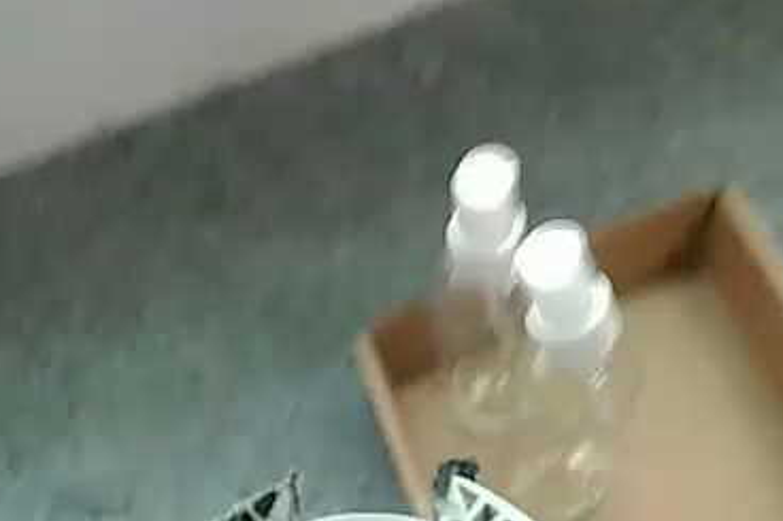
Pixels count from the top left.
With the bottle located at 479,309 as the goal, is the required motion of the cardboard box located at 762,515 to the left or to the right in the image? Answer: left
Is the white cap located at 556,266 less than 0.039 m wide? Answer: yep
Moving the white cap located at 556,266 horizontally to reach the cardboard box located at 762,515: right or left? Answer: right
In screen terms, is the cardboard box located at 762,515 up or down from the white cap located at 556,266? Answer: down
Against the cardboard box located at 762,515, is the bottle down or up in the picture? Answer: up
